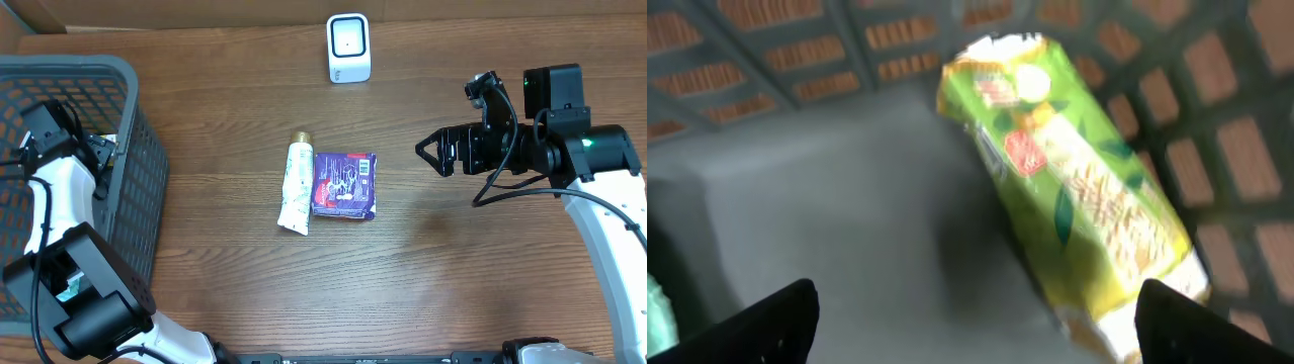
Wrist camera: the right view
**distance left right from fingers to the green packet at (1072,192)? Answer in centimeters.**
4.0 right

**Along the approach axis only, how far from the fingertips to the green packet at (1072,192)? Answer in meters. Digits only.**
0.044

